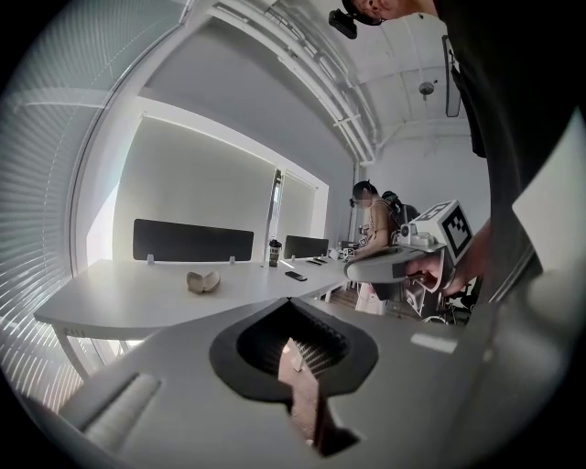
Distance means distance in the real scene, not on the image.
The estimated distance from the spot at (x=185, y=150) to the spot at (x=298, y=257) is 1.44 metres.
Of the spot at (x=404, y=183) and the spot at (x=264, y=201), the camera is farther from the spot at (x=404, y=183).
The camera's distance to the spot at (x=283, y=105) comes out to 1.37 metres.
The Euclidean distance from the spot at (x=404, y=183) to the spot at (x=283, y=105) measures 3.34 metres.
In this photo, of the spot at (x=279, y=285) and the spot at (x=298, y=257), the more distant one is the spot at (x=298, y=257).
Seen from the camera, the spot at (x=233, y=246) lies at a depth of 0.96 metres.
